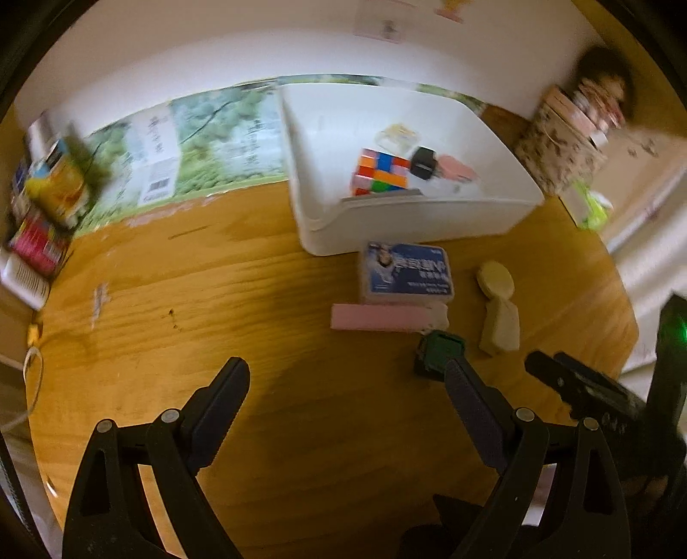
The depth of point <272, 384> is 8 in.
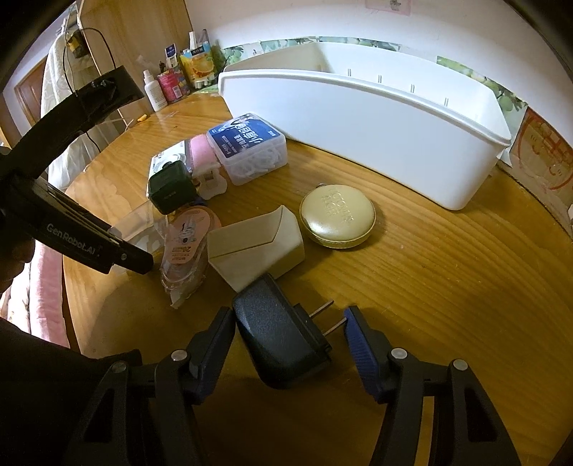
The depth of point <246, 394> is 4 in.
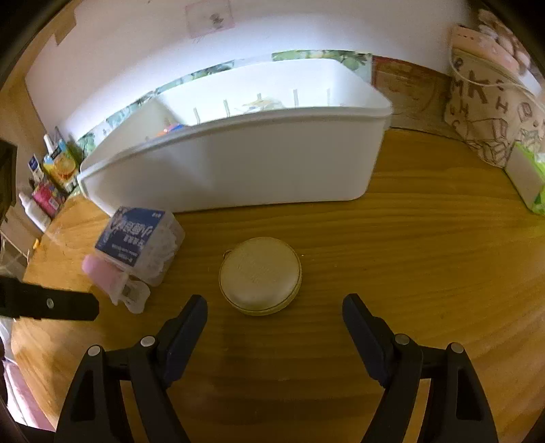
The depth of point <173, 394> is 4 in.
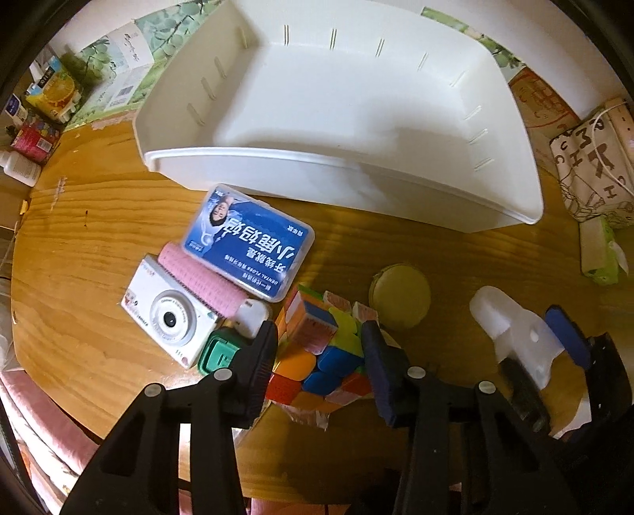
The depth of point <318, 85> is 8 in.
